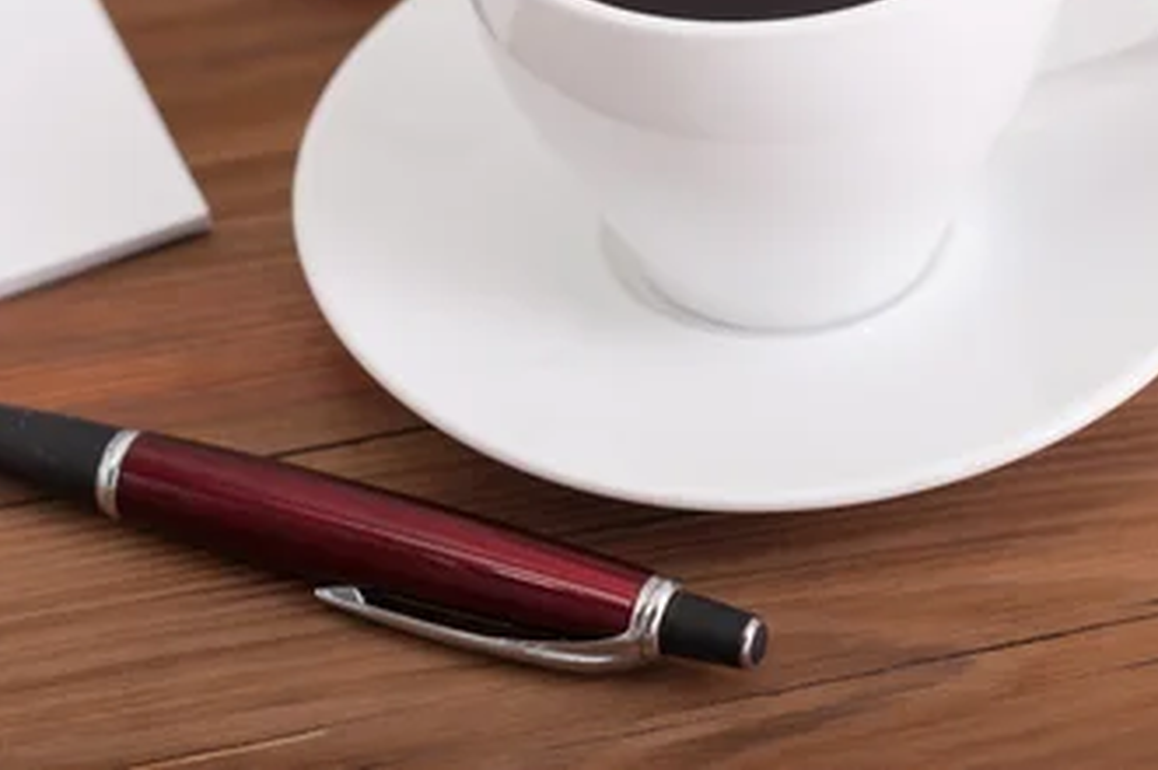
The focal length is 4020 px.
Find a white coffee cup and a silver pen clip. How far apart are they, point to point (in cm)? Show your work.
White coffee cup: pixel (809, 96), depth ~ 54.6 cm
Silver pen clip: pixel (526, 649), depth ~ 55.0 cm
Offset across the image ~ 8.5 cm
Depth offset = 55.0 - 54.6 = 0.4 cm
Distance = sqrt(offset across the image**2 + depth offset**2) = sqrt(8.5**2 + 0.4**2) = 8.5 cm
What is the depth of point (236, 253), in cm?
62.4
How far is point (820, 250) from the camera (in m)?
0.571
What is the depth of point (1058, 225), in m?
0.594
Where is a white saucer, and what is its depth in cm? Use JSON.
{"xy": [750, 404], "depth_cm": 57.0}
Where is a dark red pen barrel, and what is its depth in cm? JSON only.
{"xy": [369, 540], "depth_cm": 55.4}
